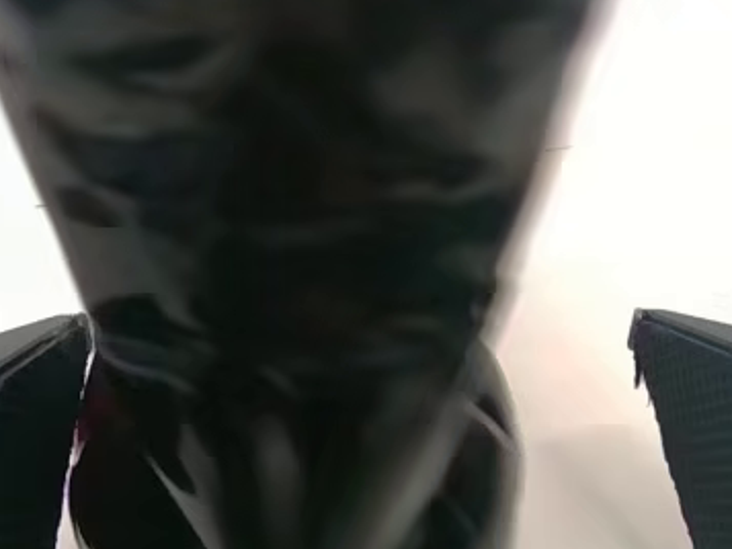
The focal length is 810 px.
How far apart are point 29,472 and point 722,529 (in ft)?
0.22

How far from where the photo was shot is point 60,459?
8.2 cm

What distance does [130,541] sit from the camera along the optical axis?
7.9 cm

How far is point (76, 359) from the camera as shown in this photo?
0.290 ft

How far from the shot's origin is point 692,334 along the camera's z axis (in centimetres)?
9.1

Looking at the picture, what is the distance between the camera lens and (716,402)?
0.277ft

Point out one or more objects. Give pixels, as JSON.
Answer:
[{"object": "dark drink", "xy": [277, 281]}]

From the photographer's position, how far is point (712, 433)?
85mm

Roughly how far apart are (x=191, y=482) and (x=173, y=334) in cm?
1.5

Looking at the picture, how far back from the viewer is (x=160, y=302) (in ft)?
0.21

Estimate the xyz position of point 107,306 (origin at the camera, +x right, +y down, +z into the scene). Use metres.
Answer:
(-0.022, 0.003, 0.068)

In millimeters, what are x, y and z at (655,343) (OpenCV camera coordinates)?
(34, 8, 98)

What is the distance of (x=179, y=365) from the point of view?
0.07 meters
